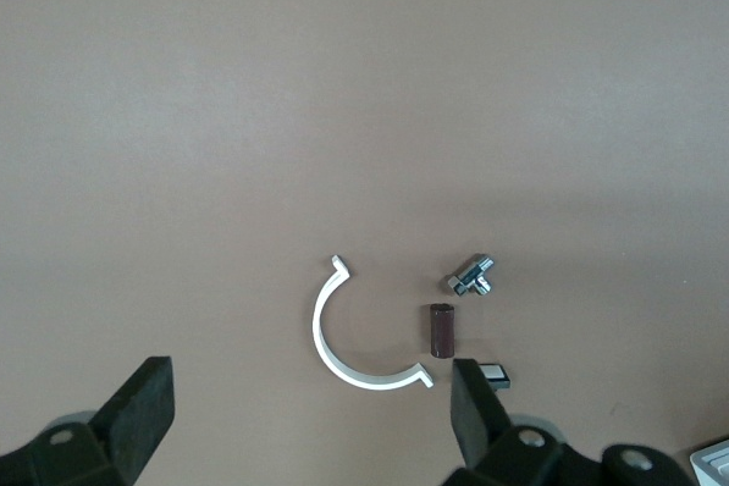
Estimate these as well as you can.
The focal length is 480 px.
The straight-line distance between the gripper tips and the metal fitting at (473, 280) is 44.0 centimetres.
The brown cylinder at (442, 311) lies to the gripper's right.
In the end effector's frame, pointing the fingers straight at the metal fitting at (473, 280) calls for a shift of 16.7 centimetres to the right and 6.2 centimetres down.
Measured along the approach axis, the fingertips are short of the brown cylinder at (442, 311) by 40.2 centimetres.
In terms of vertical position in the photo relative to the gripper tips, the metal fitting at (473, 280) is further up.
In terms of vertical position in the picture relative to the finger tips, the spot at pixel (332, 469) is further down.
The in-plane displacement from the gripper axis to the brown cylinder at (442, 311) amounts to 13.1 centimetres to the right and 10.1 centimetres down.
